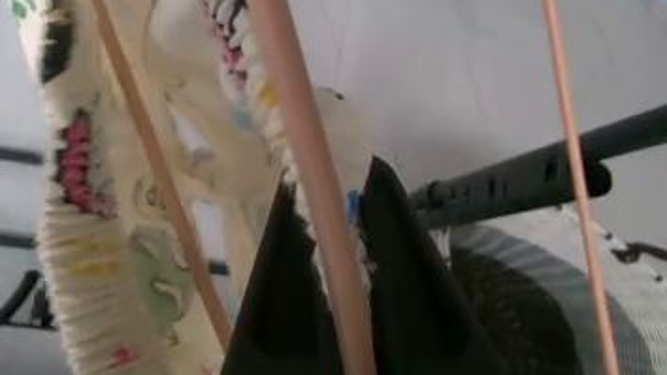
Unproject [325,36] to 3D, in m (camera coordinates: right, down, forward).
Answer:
(-0.020, -0.294, 1.191)

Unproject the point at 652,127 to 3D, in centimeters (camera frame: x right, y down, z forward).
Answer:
(17.3, -3.3, 34.7)

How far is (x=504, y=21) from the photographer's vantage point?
129.3 centimetres

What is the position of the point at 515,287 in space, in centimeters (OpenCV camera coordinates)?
(30.1, 16.8, 105.1)

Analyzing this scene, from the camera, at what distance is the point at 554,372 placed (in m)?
1.05

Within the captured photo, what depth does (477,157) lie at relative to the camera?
4.049 feet

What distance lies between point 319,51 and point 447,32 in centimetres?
27.1

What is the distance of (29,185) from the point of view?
101.5 cm

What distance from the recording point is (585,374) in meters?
1.01

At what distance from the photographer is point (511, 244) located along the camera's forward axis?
911 millimetres

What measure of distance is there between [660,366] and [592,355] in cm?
13.2

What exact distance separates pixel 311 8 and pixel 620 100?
690 mm

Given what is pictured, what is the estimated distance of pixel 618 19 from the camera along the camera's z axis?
136.5cm

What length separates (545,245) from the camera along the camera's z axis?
861 mm

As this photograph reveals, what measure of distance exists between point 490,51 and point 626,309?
0.61 metres

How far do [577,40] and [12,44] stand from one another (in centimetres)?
113.0

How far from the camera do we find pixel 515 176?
0.48 meters
